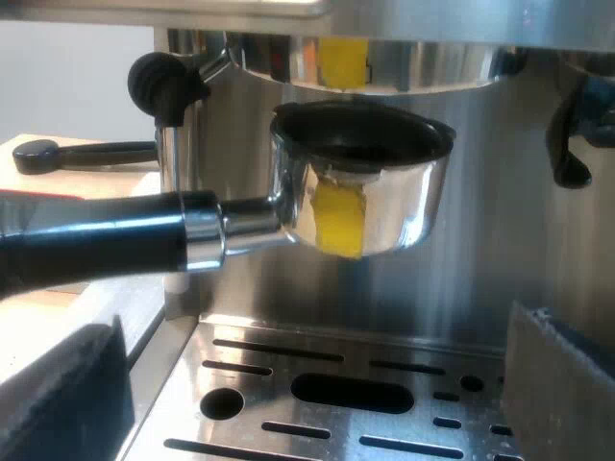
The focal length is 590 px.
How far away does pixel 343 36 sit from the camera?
0.425 feet

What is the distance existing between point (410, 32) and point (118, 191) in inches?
19.29

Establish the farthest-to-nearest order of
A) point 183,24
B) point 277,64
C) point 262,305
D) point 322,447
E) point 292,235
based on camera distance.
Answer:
point 262,305 → point 322,447 → point 292,235 → point 277,64 → point 183,24

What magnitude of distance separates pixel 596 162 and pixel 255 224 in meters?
0.15

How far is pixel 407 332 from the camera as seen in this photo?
29.7cm

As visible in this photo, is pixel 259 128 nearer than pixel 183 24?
No

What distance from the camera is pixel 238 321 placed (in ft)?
1.01

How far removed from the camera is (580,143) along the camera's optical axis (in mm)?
243

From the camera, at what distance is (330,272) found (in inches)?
11.36

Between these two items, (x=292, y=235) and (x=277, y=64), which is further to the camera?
(x=292, y=235)

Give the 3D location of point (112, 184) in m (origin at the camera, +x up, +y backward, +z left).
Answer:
(0.055, -0.578, 0.199)

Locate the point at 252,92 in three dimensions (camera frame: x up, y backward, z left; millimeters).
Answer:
(64, -254, 27)

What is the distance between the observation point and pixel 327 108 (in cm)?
21.5

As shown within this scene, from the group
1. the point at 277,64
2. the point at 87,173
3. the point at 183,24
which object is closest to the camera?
the point at 183,24

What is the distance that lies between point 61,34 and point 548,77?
87.0 centimetres

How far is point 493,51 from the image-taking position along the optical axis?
16.5 cm

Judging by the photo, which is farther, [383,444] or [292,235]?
[383,444]

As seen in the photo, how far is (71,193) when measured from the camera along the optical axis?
1.839ft

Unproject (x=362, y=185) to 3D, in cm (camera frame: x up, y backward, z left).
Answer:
(1.7, -17.7, -1.4)

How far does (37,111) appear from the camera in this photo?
0.96 meters

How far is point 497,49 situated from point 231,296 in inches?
7.42

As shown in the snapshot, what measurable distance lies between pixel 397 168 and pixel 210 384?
0.488ft

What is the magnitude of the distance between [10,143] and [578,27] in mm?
671
